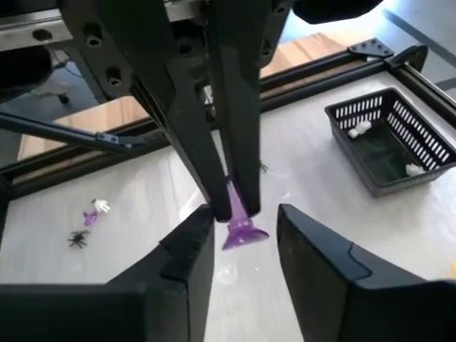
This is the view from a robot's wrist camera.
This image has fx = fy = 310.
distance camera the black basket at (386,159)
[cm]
44.9 cm or so.
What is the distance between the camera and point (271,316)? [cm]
35.3 cm from the camera.
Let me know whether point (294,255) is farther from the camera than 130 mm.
nope
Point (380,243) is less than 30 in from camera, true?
yep
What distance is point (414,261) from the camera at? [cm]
36.3 cm.
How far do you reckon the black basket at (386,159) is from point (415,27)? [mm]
I'd say 2248 mm.
